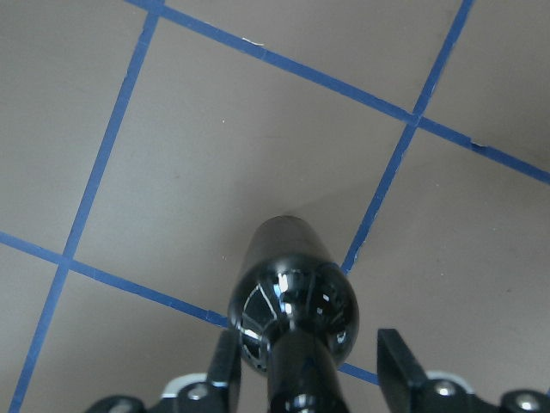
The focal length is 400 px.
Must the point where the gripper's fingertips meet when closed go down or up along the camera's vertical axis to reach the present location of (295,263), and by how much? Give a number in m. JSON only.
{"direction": "up", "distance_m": 0.027}

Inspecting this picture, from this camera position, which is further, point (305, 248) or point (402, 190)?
point (402, 190)

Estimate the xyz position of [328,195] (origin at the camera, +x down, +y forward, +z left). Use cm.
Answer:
(-0.9, 36.1, -4.5)

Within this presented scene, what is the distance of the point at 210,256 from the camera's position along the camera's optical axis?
36.9cm

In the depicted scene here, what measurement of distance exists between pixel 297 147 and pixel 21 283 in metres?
0.286

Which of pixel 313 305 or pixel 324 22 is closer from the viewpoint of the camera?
pixel 313 305

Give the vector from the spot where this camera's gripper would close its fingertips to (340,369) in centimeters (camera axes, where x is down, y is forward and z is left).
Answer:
(10.1, 22.7, -4.9)

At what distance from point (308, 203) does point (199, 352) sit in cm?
17.7

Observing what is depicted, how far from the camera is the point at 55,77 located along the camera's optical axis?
34.3cm

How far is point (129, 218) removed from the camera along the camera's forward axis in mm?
363

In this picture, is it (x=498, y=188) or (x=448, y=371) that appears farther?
(x=448, y=371)

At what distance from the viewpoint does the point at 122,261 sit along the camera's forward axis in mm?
369

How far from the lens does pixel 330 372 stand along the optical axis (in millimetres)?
159

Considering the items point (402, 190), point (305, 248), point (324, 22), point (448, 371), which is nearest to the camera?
point (305, 248)

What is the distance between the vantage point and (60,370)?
0.384m

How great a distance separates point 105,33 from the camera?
0.338 metres

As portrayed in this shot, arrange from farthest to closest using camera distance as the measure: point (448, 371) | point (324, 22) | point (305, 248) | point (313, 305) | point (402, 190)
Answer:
point (448, 371)
point (402, 190)
point (324, 22)
point (305, 248)
point (313, 305)

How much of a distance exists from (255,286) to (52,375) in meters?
0.296

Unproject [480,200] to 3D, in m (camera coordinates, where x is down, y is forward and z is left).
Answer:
(-0.005, 0.364, -0.185)

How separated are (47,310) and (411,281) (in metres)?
0.344

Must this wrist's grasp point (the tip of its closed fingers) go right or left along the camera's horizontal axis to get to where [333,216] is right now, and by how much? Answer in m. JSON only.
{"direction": "right", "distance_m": 0.038}

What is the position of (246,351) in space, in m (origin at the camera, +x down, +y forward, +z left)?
(0.076, 0.208, 0.017)

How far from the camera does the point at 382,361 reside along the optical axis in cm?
14.9

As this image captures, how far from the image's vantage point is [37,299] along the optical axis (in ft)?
1.224

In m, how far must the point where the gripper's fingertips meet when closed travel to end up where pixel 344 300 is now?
0.057

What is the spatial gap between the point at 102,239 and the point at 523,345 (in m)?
0.415

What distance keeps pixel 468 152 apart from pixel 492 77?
6.8cm
